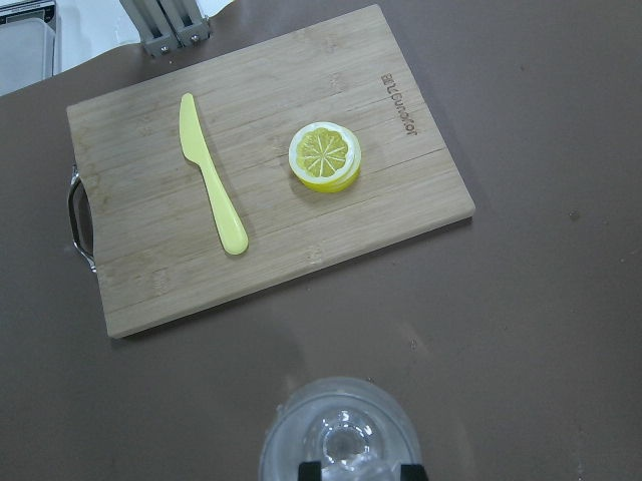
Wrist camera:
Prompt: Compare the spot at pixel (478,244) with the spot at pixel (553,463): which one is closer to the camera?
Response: the spot at pixel (553,463)

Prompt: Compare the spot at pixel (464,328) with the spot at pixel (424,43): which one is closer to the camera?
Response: the spot at pixel (464,328)

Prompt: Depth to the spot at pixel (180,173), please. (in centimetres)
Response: approximately 42.9 cm

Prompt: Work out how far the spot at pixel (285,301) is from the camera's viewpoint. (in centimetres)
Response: approximately 40.2 cm

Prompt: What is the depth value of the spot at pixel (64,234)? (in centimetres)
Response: approximately 43.7 cm

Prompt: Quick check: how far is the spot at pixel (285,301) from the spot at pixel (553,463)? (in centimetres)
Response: approximately 24.2 cm

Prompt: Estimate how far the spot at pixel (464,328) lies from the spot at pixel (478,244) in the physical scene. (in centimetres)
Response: approximately 7.5 cm

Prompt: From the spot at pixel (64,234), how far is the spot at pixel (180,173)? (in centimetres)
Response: approximately 12.5 cm

